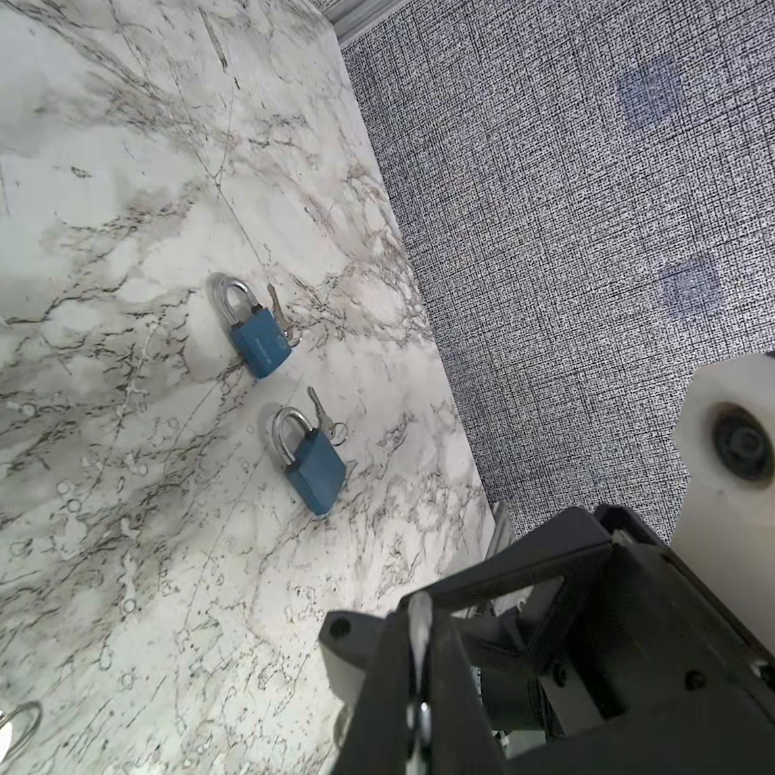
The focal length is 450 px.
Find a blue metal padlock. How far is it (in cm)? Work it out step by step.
Pixel: (262, 342)
Opposite edges: (235, 278), (277, 366)
Apparent size = √((277 - 235)² + (366 - 278)²) = 98 px
Actual size ≈ 6.3 cm
Depth = focal length · actual size / apparent size = 450 · 6.3 / 98 = 28.9 cm
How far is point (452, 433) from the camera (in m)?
0.620
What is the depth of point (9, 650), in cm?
15.8
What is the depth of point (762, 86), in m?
0.536
